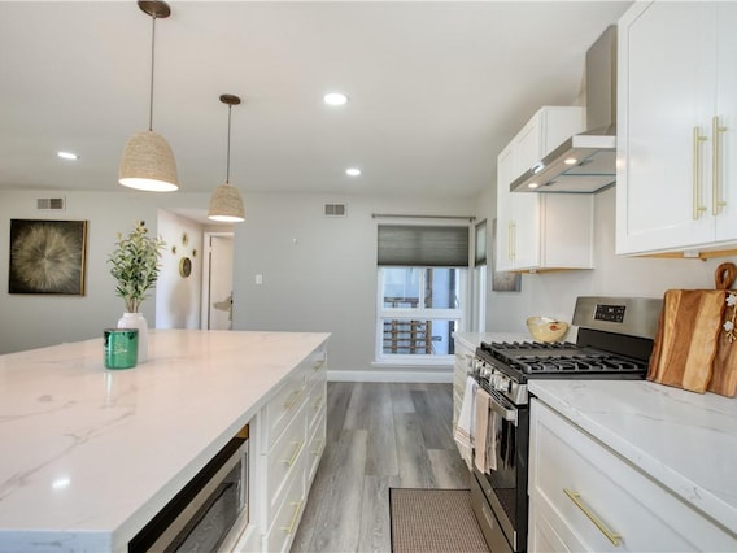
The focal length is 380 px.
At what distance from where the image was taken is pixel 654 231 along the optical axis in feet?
3.98

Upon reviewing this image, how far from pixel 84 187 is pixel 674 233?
613 cm

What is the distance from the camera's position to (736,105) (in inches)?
36.5

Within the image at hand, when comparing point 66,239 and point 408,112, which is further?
point 66,239

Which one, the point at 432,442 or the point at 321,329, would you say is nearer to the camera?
the point at 432,442

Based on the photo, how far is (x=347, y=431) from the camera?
325cm

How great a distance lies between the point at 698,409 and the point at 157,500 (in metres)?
1.37

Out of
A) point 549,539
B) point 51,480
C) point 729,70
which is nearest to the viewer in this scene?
point 51,480

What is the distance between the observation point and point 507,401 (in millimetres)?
1510

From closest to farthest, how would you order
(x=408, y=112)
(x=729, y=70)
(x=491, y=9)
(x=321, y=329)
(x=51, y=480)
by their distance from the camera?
1. (x=51, y=480)
2. (x=729, y=70)
3. (x=491, y=9)
4. (x=408, y=112)
5. (x=321, y=329)

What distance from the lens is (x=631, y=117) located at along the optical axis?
1.34 meters

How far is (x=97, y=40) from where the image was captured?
75.5 inches

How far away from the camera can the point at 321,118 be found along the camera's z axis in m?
2.71

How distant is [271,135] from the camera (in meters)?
3.06

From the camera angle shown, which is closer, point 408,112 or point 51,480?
point 51,480

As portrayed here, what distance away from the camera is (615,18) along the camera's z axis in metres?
1.58

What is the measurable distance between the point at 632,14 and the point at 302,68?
1.52 meters

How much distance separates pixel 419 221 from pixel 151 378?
4.13m

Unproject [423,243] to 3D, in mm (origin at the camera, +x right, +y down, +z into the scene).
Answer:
(756, -448, 5046)

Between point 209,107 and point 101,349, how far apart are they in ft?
5.47

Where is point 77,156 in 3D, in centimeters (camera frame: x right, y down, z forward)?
(-282, -117, 377)

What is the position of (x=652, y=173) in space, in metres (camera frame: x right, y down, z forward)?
(0.96, -0.35, 1.23)

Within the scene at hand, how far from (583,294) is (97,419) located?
2.31 m
